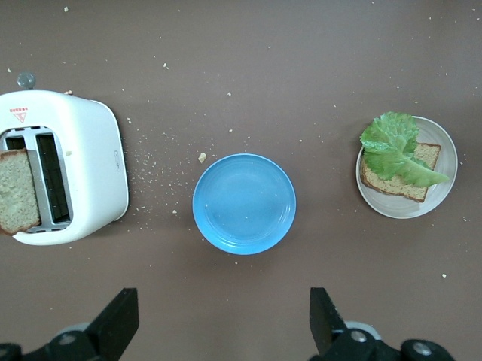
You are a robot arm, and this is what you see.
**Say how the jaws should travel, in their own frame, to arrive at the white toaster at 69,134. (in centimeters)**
left by 23 centimetres, up by 11 centimetres, forward by 25 centimetres

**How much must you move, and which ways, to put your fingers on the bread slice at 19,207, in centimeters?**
left by 29 centimetres, up by 1 centimetre, forward by 22 centimetres

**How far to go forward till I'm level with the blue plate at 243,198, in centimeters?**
41 centimetres

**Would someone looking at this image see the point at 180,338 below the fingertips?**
yes

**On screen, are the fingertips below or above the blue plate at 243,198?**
below

